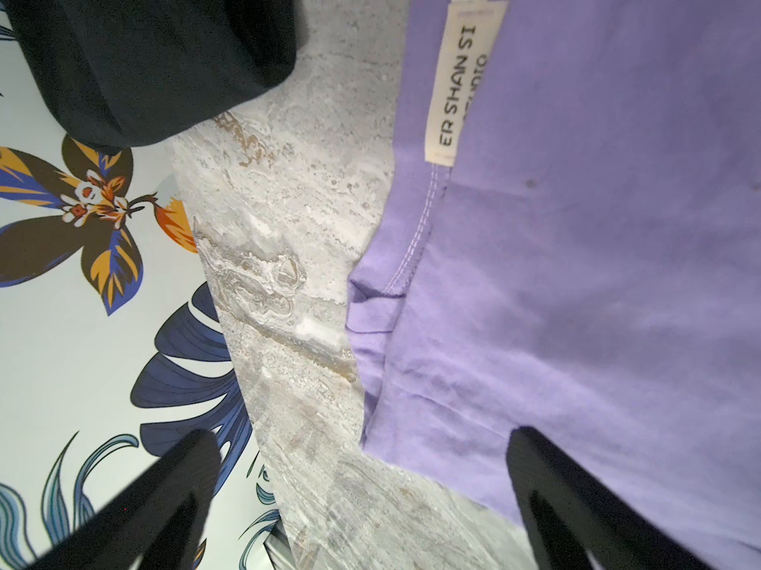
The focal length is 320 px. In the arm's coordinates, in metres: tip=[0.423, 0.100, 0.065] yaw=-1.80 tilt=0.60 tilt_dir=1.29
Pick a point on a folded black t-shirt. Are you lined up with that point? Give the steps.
Folded black t-shirt: at (150, 64)
Spot straight below the gripper: (438, 343)
Gap right in the picture ≈ -0.113 m
Gap up in the picture ≈ 0.101 m
Picture right, in the arm's axes = (cos(yaw), sin(yaw)) = (cos(-1.80), sin(-1.80)) = (-0.227, -0.974)
Picture up, in the arm's axes = (-sin(yaw), cos(yaw)) = (0.974, -0.227)
Move = gap right * picture right + gap up * picture up = -0.113 * (-0.227, -0.974) + 0.101 * (0.974, -0.227) = (0.124, 0.087) m
Goal = tip + move = (0.423, 0.100) + (0.124, 0.087) = (0.547, 0.187) m
Length of the move = sqrt(0.124^2 + 0.087^2) = 0.151 m
Lined up (within 0.02 m)? 0.151 >= 0.02, so no
